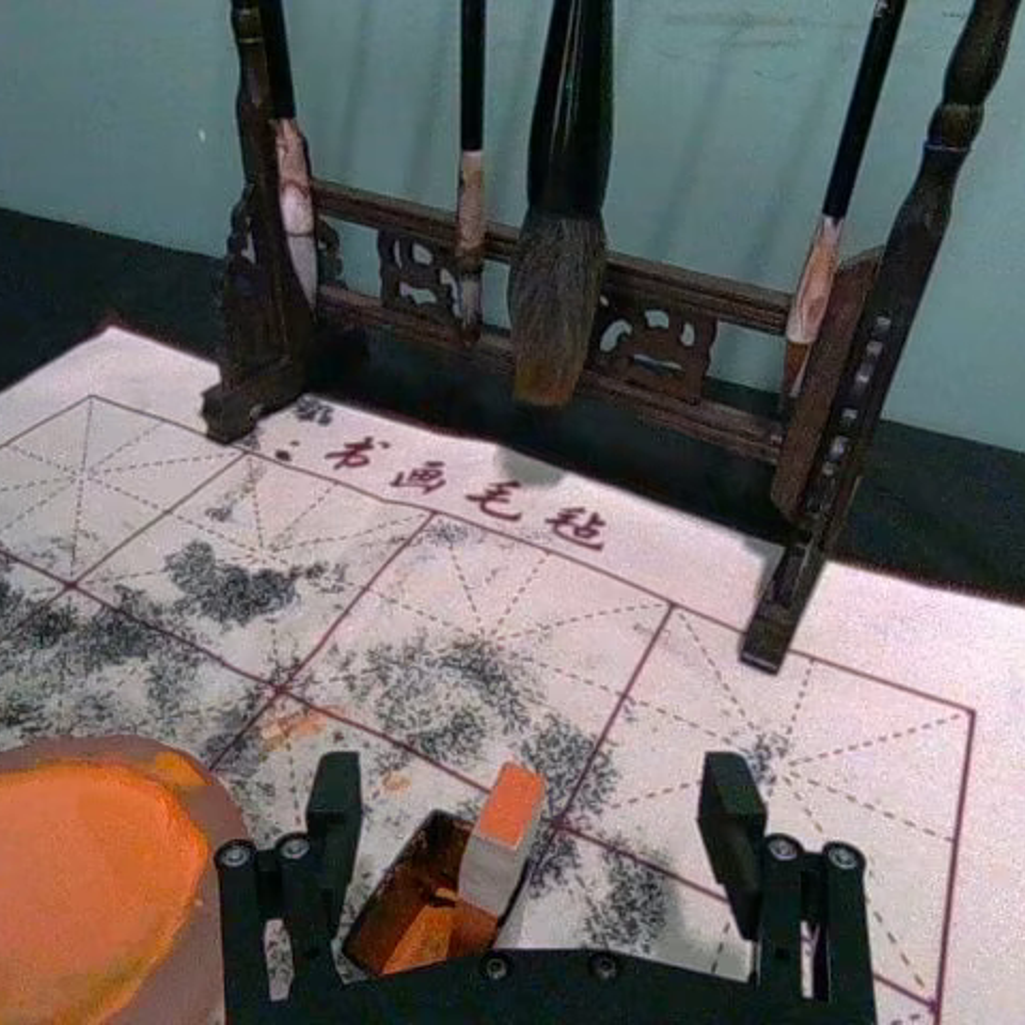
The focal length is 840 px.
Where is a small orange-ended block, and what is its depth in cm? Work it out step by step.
Location: (505, 831)
Endpoints: (463, 852), (519, 873)
Apparent span = sqrt((519 - 463)**2 + (873 - 852)**2) = 60 px
Actual span ~ 1.1 cm
Depth = focal length * actual span / apparent span = 840 * 1.1 / 60 = 15.4 cm
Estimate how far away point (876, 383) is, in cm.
24.6
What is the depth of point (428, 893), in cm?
20.7
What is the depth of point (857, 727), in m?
0.262
